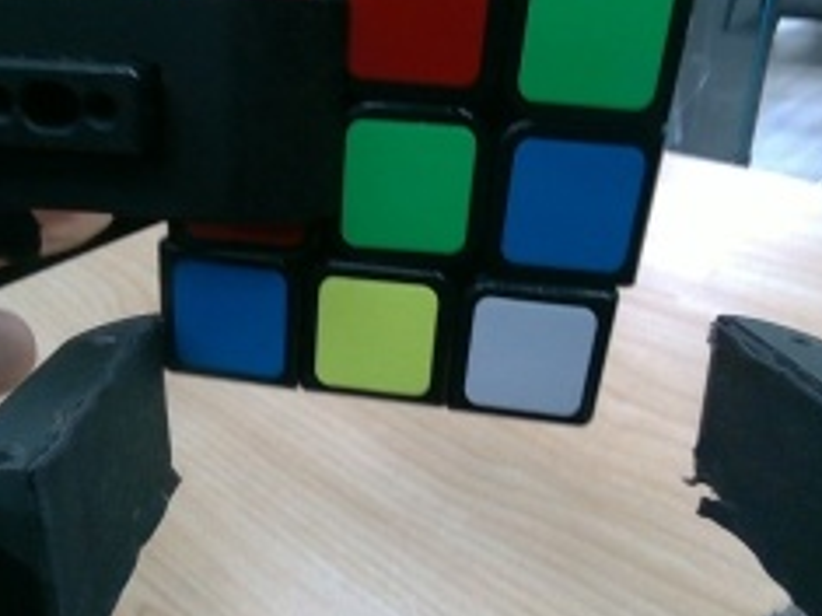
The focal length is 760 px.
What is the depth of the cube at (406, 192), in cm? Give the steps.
Actual size ≈ 1.2 cm
Opposite edges: (402, 251), (412, 122)
Size in the image = √((412 - 402)² + (251 - 122)²) = 129 px
Distance from the camera = focal length · actual size / size in the image = 760 · 1.2 / 129 = 7.1 cm
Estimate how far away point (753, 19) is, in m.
1.679
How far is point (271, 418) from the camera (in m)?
0.327
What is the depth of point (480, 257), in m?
0.075
